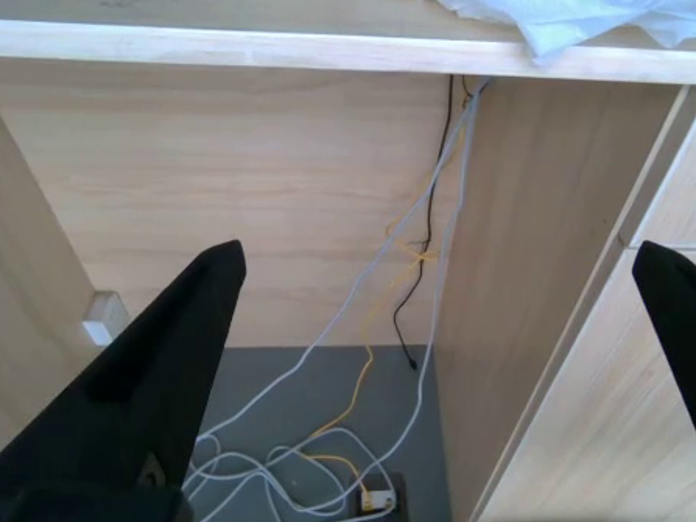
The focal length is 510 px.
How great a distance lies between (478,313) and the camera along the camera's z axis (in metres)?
0.857

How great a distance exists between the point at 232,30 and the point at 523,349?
0.506 metres

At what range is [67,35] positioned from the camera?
1.022ft

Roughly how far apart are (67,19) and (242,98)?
1.958 feet

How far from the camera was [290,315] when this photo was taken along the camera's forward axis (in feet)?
4.185

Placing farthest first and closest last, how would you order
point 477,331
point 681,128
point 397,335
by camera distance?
point 397,335 → point 477,331 → point 681,128

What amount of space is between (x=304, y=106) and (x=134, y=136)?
0.306 meters

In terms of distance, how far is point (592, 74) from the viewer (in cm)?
30.0

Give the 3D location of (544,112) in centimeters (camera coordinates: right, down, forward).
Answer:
(22.7, -16.9, 57.7)

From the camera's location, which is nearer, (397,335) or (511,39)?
(511,39)

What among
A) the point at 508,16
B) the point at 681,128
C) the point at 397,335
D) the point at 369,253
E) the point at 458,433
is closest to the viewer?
the point at 508,16

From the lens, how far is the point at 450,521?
107.3cm

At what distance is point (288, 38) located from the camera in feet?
1.011

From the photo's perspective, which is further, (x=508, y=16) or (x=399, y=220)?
(x=399, y=220)

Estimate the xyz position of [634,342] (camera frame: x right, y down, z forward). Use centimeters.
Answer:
(29.0, 8.2, 48.8)

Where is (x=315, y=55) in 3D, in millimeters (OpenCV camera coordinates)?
(-18, -120, 311)

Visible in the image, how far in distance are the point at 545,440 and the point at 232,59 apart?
0.578 m

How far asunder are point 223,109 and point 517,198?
20.63 inches

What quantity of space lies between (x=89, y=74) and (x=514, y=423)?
2.769 feet

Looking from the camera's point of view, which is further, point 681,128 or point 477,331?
point 477,331

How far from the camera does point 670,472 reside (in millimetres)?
680

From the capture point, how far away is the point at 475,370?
88.0 cm

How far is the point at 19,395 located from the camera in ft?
3.222
